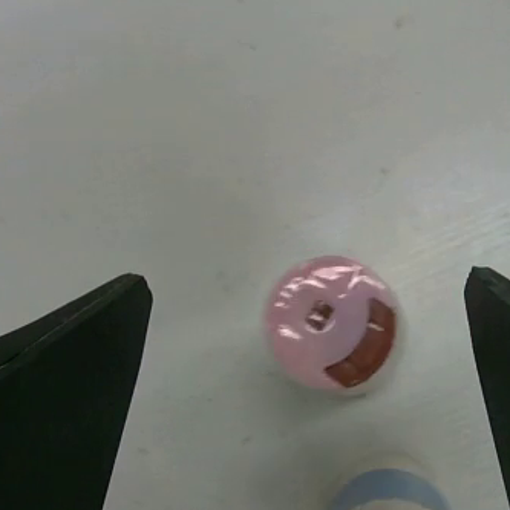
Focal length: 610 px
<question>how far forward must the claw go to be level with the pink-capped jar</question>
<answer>25 millimetres</answer>
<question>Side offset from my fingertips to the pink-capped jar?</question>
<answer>Right: 8 millimetres</answer>
